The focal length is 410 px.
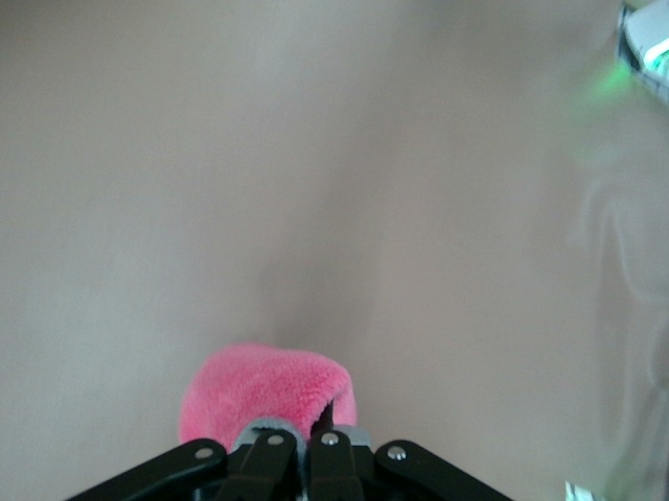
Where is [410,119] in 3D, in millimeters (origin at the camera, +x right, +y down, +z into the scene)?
(103, -194, 576)

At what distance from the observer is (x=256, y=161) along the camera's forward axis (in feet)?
1.55

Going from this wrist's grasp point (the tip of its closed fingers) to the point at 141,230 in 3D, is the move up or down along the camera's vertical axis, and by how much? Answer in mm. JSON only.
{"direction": "up", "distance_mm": 87}

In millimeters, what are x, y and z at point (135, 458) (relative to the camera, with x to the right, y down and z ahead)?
(-178, 179, 352)

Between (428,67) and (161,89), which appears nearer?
(161,89)

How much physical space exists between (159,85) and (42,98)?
11.3 cm

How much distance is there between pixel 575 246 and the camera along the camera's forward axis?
635 mm

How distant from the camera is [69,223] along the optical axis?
1.251ft

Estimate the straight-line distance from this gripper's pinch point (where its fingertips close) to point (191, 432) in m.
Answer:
0.08

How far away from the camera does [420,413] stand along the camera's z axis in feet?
1.52

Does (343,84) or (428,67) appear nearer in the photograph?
(343,84)

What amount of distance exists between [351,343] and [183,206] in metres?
0.24

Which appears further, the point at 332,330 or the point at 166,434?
the point at 332,330

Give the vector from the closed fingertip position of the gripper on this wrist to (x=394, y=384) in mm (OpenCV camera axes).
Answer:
(75, 86, 298)

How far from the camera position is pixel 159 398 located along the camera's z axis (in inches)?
14.63

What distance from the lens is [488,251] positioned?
1.861 ft

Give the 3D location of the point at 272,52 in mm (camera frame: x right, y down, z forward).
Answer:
(-84, -261, 518)

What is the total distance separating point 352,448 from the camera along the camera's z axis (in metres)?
0.12

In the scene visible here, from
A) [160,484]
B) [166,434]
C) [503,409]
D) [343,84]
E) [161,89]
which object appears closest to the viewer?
[160,484]

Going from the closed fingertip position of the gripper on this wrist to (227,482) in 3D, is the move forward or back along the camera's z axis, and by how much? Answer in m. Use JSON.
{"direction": "back", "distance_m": 0.073}

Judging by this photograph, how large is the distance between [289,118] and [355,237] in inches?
6.70

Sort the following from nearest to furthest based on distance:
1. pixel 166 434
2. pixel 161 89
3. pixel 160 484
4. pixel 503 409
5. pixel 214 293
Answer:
pixel 160 484
pixel 166 434
pixel 214 293
pixel 161 89
pixel 503 409

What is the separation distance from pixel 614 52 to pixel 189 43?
852 millimetres

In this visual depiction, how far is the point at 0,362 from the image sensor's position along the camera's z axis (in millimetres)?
335

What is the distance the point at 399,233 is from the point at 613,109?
585 millimetres

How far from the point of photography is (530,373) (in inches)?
21.21

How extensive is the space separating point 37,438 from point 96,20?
42.6 cm
